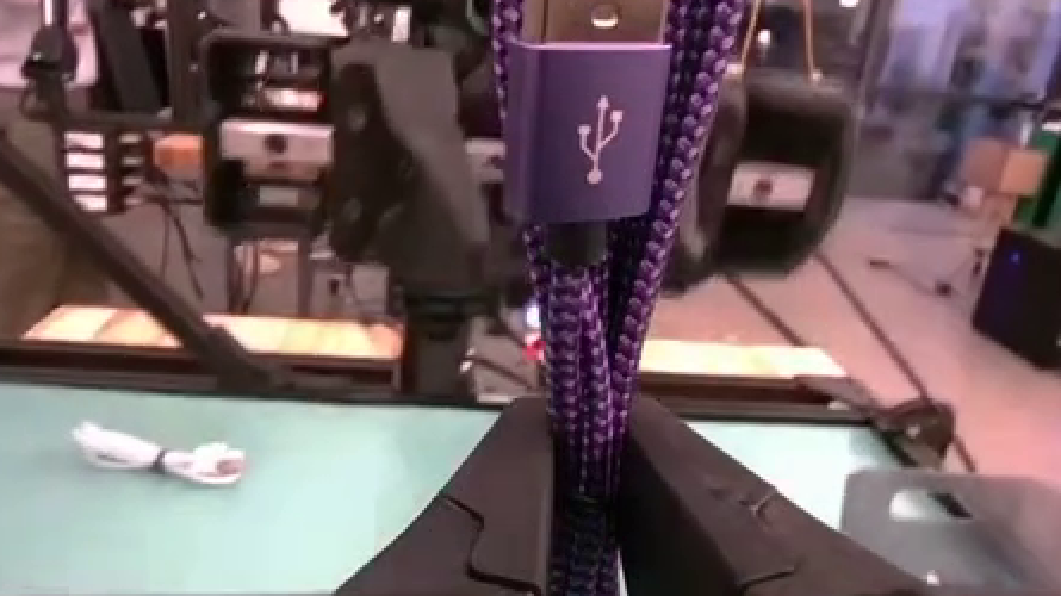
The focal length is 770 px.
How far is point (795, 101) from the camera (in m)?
0.229
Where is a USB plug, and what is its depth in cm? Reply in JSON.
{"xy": [587, 58], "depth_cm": 7.9}
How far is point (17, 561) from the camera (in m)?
0.412
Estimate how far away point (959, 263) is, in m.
4.167
